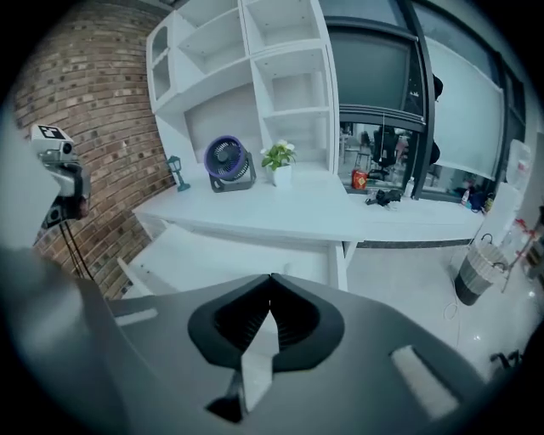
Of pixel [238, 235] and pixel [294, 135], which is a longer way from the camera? pixel [294, 135]
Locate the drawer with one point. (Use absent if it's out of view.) [205, 256]
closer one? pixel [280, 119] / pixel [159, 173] pixel [280, 119]
